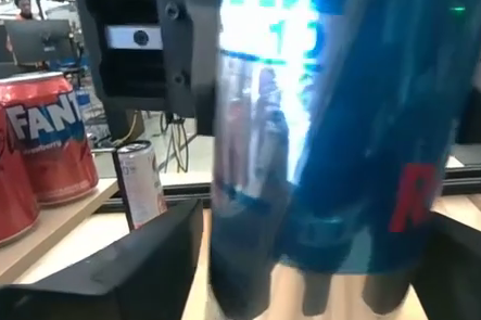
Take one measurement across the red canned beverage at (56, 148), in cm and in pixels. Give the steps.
True size: about 12.0 cm
Edge pixels: (28, 75), (75, 197)
Size in the image = sqrt((75 - 28)^2 + (197 - 75)^2) = 131 px
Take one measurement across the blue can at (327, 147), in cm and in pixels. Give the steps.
True size: about 4.5 cm
Edge pixels: (215, 143), (448, 152)
Size in the image = sqrt((448 - 215)^2 + (152 - 143)^2) = 233 px
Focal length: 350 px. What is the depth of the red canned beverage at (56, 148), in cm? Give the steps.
Depth = focal length * true size / size in the image = 350 * 12.0 / 131 = 32.1 cm
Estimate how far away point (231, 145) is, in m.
0.069
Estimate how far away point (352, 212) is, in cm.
6.7
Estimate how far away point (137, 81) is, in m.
0.158
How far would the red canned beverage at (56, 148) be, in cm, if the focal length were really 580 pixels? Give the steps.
Depth = focal length * true size / size in the image = 580 * 12.0 / 131 = 53.1 cm
